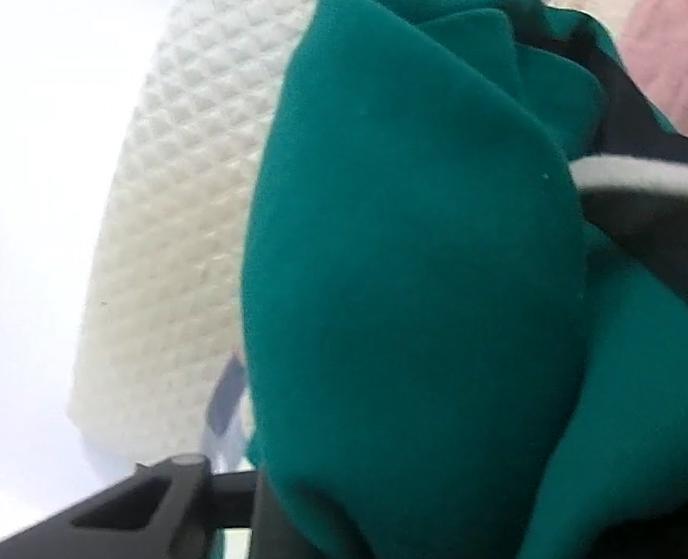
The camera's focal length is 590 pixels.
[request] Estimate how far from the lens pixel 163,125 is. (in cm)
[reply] 98.9 centimeters
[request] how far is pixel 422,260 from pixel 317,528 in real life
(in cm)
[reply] 3.8 centimeters
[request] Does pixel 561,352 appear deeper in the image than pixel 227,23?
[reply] no
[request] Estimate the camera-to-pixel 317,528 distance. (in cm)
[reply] 7.2 centimeters
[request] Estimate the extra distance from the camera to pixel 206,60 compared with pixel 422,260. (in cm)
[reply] 86.7 centimeters
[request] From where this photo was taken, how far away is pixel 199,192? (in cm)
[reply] 102.3 centimeters
